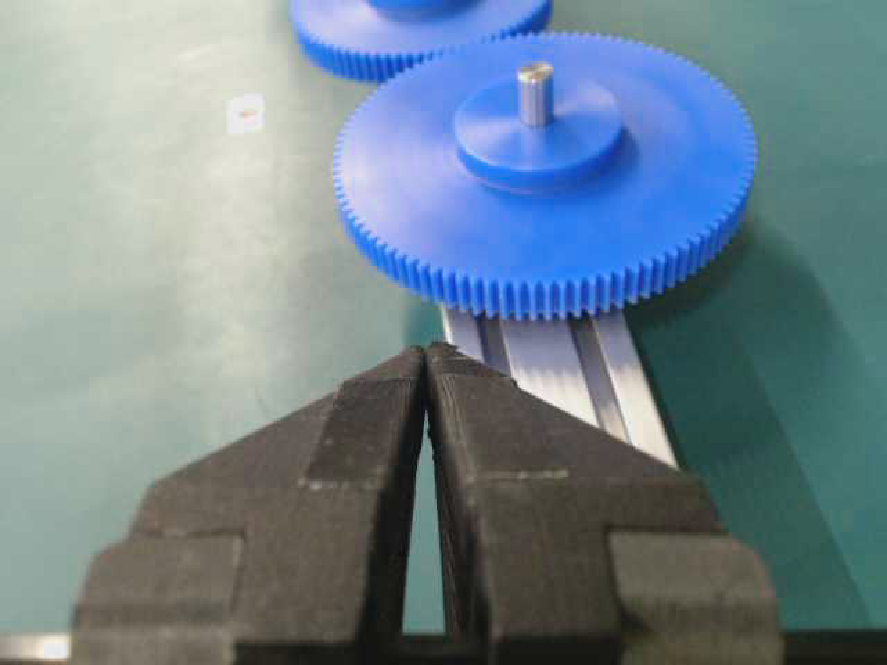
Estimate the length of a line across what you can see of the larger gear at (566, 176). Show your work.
True size ≈ 14.4 cm
Edges: (334, 176), (753, 176)
Size in the image = 753 - 334 = 419 px
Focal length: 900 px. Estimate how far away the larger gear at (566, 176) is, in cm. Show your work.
Distance = focal length · true size / size in the image = 900 · 14.4 / 419 = 30.9 cm
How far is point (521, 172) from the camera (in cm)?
30.2
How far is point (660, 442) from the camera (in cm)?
28.2
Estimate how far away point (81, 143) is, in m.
0.456
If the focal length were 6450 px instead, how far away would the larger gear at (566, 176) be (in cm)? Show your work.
Distance = focal length · true size / size in the image = 6450 · 14.4 / 419 = 221.7 cm
